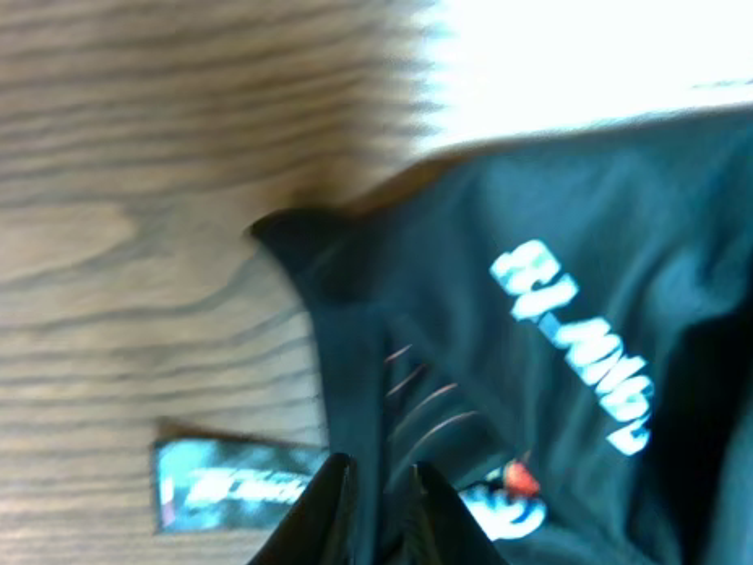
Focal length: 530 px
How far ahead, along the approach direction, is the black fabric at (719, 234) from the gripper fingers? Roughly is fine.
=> Approximately 0.04 m.
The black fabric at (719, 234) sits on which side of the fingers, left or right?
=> Confirmed: right.
